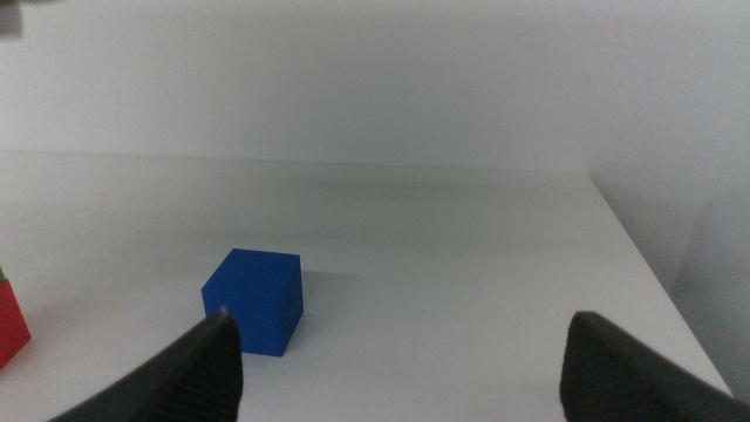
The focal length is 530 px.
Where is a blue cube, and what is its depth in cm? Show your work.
Position in the image: (253, 285)
Endpoints: (247, 352), (257, 251)
Size in pixels = sqrt((257 - 247)**2 + (352 - 251)**2) = 101 px
Actual size ~ 6.9 cm
Depth = focal length * actual size / size in pixels = 530 * 6.9 / 101 = 36.2 cm
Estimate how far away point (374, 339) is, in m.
0.373
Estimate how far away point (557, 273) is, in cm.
45.1
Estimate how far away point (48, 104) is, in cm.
64.1
